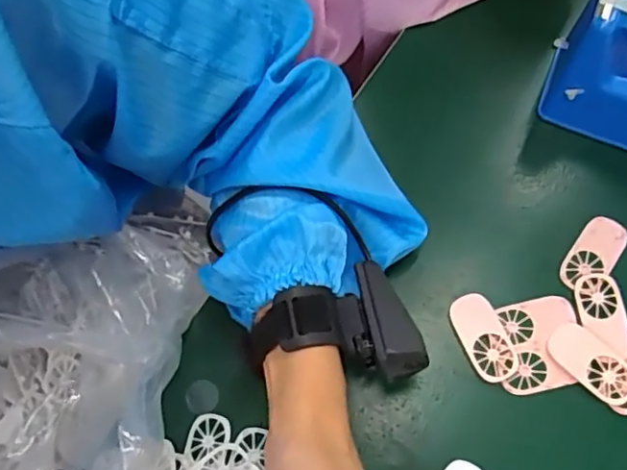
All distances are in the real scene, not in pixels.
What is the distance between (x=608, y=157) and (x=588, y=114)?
1.50 inches

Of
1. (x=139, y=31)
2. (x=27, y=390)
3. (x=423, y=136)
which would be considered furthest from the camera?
(x=423, y=136)

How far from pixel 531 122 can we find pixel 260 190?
0.225 metres

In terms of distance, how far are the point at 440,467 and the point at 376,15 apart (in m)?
0.341

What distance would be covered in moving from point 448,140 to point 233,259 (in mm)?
243

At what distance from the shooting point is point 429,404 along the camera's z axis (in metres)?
0.357

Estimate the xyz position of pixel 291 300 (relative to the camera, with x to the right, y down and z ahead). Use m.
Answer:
(-0.011, 0.035, 0.305)

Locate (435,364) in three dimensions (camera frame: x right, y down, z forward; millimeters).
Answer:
(80, 84, 367)

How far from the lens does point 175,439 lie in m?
0.367

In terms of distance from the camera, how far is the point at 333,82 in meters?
0.372

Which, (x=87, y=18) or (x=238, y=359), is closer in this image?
(x=87, y=18)

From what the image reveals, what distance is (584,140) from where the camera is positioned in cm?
41.2

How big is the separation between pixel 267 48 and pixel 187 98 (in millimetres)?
67

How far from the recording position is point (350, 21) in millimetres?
501

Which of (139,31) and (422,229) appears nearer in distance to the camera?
(139,31)

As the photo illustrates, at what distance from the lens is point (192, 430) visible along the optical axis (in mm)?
365

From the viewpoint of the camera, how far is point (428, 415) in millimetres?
355

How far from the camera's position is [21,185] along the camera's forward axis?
0.880 ft

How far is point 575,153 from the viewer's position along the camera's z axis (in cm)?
41.8

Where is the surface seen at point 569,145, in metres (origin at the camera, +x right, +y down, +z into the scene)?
(0.191, -0.066, 0.419)

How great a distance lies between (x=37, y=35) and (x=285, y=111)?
0.480ft

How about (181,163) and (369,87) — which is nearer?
(181,163)

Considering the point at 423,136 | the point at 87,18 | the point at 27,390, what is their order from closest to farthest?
the point at 87,18 < the point at 27,390 < the point at 423,136
